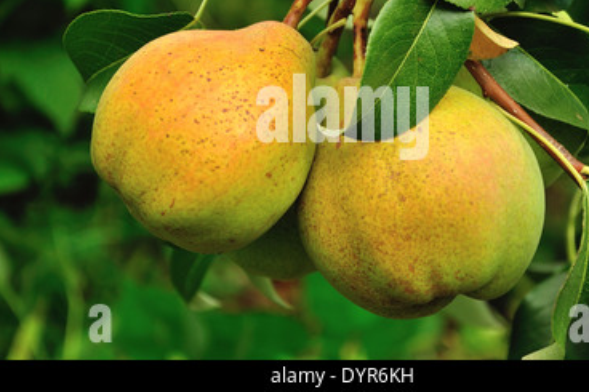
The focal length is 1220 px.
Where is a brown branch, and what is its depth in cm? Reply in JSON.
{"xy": [520, 114], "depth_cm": 40.1}
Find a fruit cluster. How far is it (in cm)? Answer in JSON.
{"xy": [309, 183], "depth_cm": 39.1}
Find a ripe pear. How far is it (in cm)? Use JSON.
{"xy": [424, 212], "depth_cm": 36.5}
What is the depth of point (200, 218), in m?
0.367
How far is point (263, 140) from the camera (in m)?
0.366
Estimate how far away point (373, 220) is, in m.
0.370
